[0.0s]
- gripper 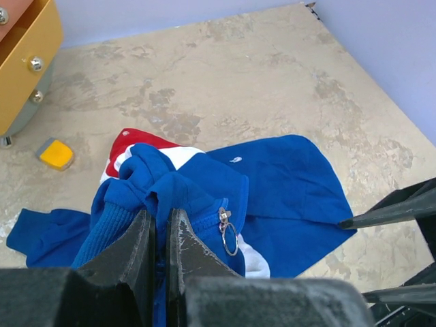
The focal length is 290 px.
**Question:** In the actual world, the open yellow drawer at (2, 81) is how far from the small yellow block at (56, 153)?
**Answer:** roughly 14.6 centimeters

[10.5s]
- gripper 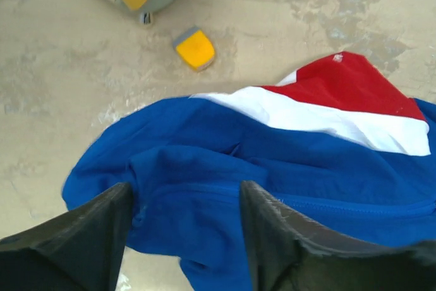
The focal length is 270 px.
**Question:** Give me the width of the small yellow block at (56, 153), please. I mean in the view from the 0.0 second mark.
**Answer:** roughly 5.9 centimeters

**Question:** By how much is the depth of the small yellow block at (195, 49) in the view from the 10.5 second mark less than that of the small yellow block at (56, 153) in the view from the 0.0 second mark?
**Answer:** 13.1 centimeters

